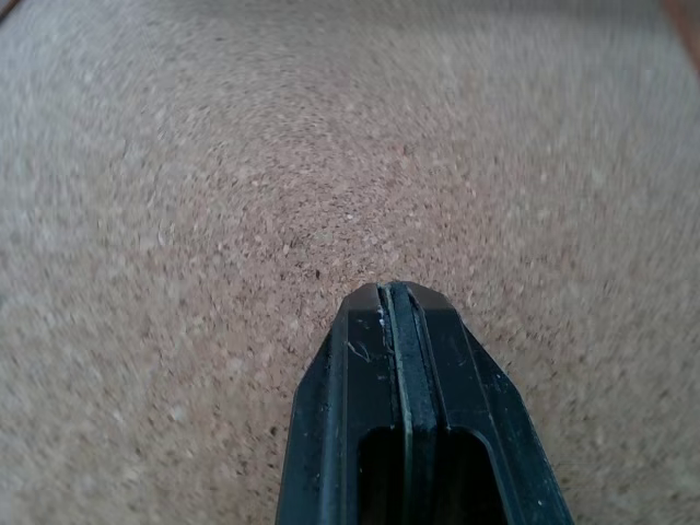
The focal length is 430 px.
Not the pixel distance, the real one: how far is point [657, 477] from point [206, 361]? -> approximately 0.102 m
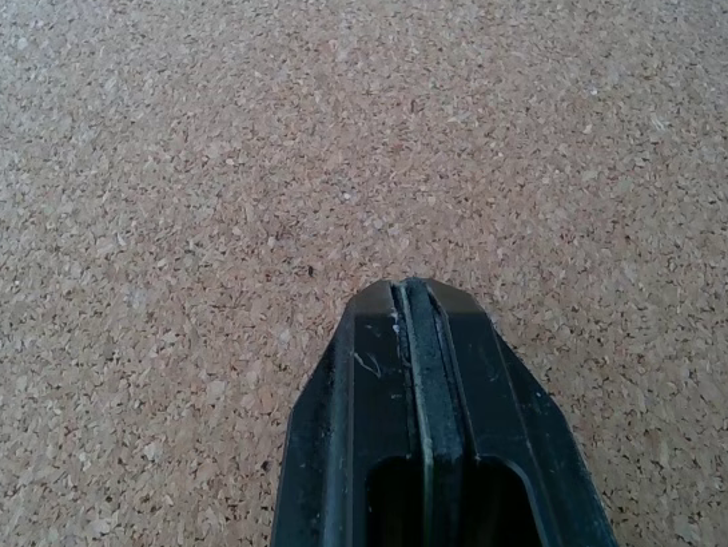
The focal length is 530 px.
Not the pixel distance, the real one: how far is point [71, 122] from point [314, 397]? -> approximately 0.107 m
